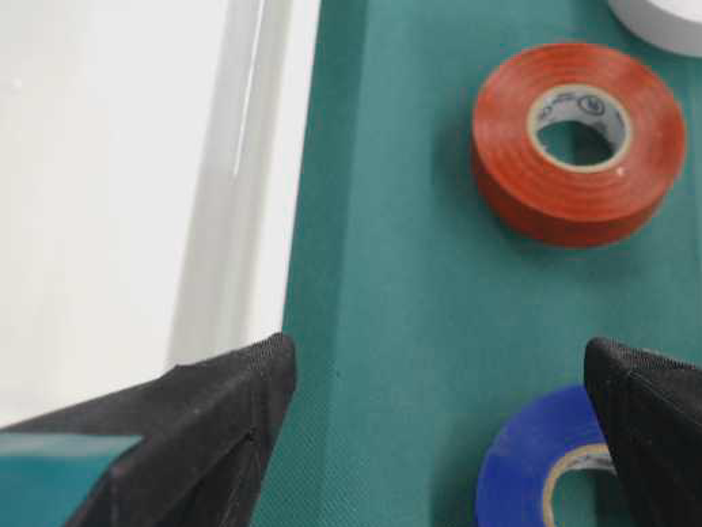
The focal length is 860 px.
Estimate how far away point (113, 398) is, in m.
0.122
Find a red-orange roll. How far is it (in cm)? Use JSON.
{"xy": [565, 204], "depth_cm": 28.6}
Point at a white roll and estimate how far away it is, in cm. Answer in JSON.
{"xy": [695, 27], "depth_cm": 32.1}
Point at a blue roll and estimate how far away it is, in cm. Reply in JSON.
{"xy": [553, 438], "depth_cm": 25.5}
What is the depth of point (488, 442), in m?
0.271
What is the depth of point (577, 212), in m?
0.285
